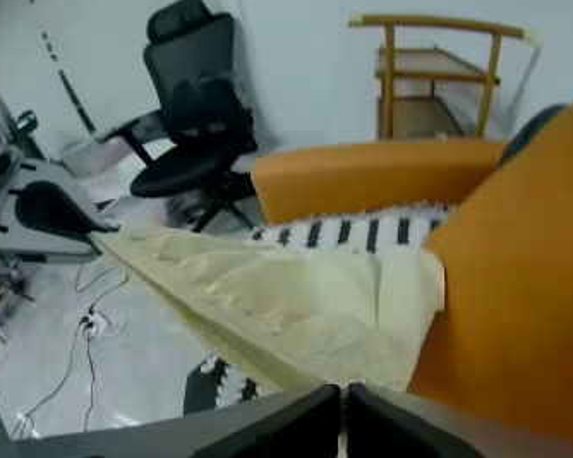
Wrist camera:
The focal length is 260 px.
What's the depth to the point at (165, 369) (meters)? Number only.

0.96

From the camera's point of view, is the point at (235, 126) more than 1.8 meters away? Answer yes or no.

no

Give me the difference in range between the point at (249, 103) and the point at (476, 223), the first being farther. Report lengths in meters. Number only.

1.26

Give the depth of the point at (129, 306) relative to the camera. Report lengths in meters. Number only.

1.29

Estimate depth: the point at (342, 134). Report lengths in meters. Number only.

1.48

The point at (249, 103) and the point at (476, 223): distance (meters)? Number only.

1.54

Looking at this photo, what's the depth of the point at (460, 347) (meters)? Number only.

0.20

